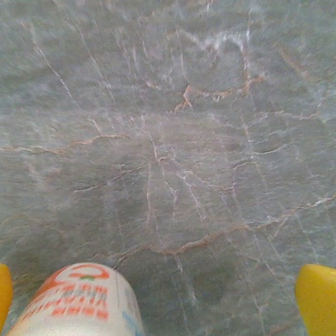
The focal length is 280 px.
How big is the gap between the gripper tips and the bottle located at [74, 308]?
(A) 2.1 inches
(B) 4.0 inches
(C) 1.1 inches
Answer:
(C)
